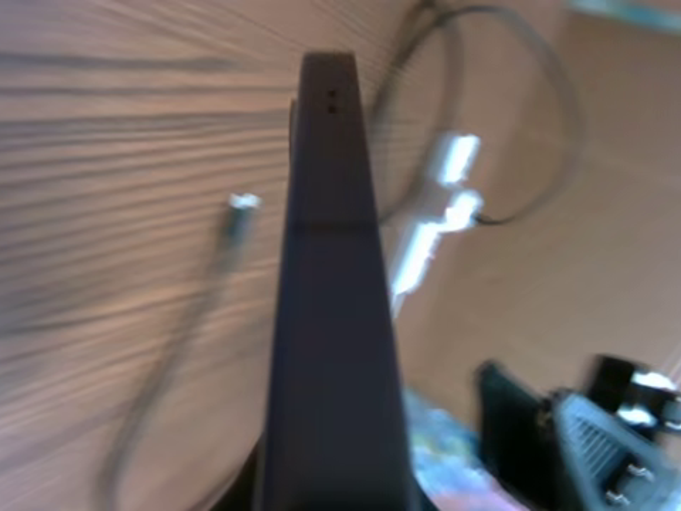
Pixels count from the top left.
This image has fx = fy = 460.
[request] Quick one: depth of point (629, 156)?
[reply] It's 806 mm away.
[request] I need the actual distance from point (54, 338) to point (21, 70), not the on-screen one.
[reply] Straight line: 113 mm.
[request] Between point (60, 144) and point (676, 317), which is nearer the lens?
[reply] point (60, 144)
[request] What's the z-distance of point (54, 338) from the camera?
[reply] It's 200 mm away.
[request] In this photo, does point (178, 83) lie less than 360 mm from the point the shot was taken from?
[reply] yep
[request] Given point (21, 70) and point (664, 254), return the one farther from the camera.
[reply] Point (664, 254) is farther.
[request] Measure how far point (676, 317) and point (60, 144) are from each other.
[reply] I'd say 940 mm.
